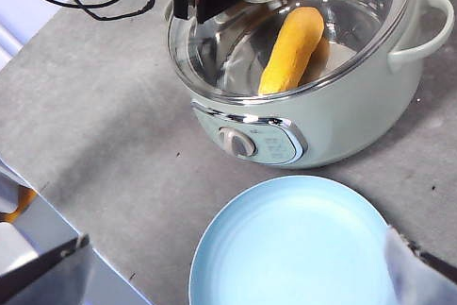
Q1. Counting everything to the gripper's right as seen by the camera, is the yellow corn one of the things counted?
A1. yes

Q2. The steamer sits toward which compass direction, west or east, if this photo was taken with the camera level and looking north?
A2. east

